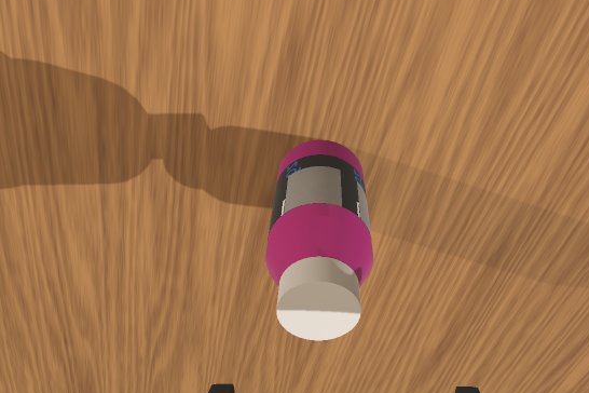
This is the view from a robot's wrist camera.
Say whether the arm needs to shift left or right to align with the spot at 564,225.
Answer:
right
I need to point straight at the bottle at 319,240. How much left/right, how much up/down? I need it in inches.
Answer:
left: 0.4 in, up: 1.0 in
The spot at 507,1: left or right of the hand?
Answer:
right
Forward distance along the approach axis, fingertips to the bottle at 319,240? I need it in inches.
Answer:
1.8 in
